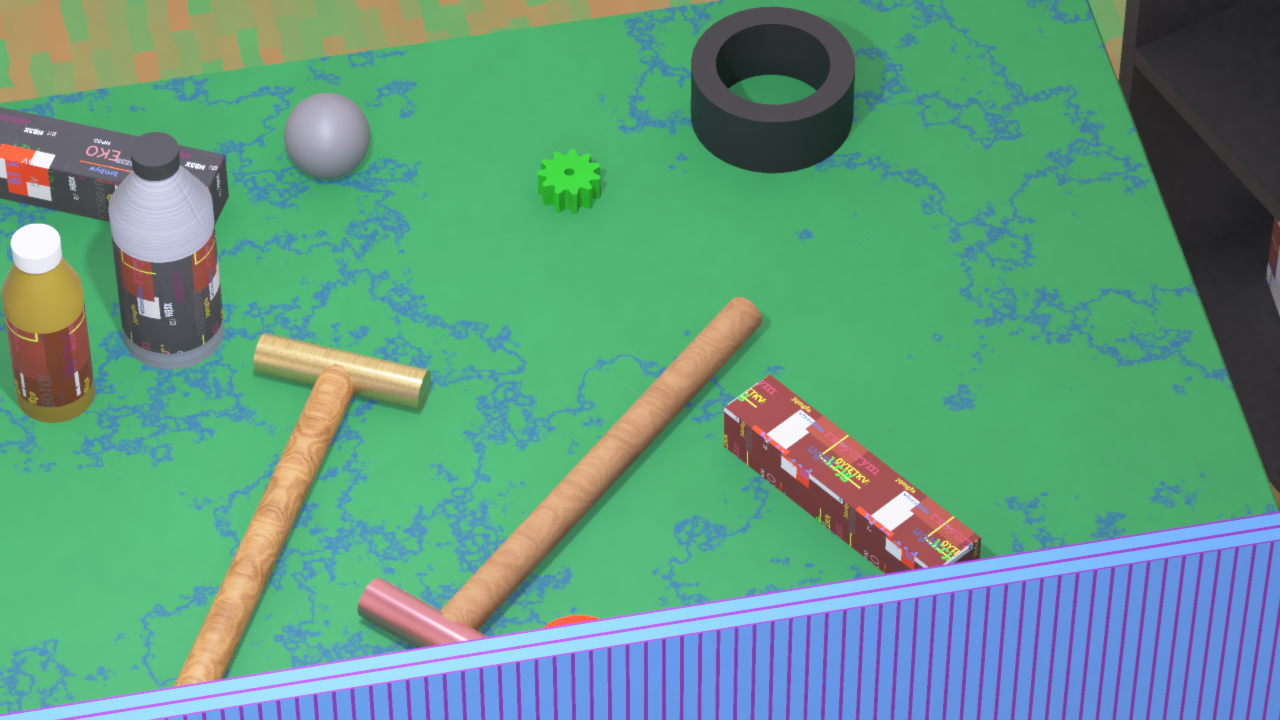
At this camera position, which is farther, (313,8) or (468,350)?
(313,8)

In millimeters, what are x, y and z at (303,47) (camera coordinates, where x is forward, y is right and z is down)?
(4581, -305, -284)

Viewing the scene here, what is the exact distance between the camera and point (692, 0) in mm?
4621

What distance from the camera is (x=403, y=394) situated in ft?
10.438

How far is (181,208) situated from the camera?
3.133 m

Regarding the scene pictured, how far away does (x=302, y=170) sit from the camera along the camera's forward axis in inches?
130.57

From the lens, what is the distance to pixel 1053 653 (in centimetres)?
274.0

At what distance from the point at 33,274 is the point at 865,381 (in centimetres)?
53.2

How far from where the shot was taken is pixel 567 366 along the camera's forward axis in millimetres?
3223

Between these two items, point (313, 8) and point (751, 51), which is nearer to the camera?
point (751, 51)

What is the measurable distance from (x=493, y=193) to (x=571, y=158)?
56 mm

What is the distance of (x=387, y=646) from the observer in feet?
10.073

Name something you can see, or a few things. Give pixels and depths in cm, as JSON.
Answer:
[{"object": "gear", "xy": [569, 181], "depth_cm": 330.7}, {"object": "ball", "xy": [327, 136], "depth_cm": 329.3}]

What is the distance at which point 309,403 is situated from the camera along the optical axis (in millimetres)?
3171

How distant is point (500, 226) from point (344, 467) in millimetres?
228

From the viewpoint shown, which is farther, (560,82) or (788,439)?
(560,82)

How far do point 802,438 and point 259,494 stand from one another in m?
0.341

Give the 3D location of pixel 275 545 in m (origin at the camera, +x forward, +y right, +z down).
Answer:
(3.098, -0.224, 0.114)
